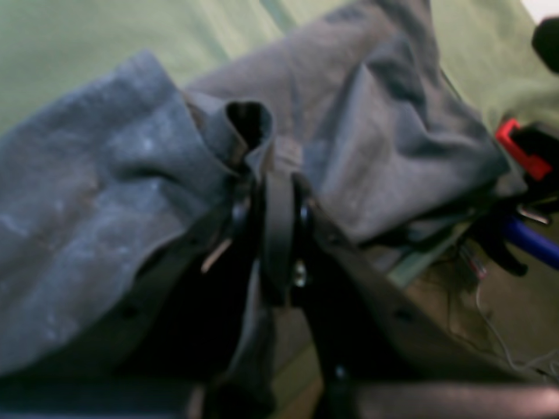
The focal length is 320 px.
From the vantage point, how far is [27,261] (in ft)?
0.441

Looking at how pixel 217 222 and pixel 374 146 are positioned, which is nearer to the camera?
pixel 217 222

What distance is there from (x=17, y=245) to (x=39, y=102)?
8.3 centimetres

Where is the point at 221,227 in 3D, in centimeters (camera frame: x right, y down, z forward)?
(-1.7, 0.5, 9.1)

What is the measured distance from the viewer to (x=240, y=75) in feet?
0.571

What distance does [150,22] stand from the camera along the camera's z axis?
0.206m

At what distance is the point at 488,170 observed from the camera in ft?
0.649

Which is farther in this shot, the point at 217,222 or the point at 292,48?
the point at 292,48

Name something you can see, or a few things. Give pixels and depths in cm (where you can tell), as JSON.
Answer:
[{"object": "blue handle", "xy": [538, 247]}, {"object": "t-shirt", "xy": [61, 191], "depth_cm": 14.3}]

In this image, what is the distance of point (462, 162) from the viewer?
196 millimetres

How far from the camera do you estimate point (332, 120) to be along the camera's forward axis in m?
0.191

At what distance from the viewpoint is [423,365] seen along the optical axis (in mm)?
53

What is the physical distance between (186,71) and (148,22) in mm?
41

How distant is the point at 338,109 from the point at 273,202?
0.112 metres

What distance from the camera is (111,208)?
0.494 feet

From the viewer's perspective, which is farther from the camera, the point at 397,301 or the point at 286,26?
the point at 286,26

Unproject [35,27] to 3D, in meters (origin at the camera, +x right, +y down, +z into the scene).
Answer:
(-0.143, -0.107, 0.178)

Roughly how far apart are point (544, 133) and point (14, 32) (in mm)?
375
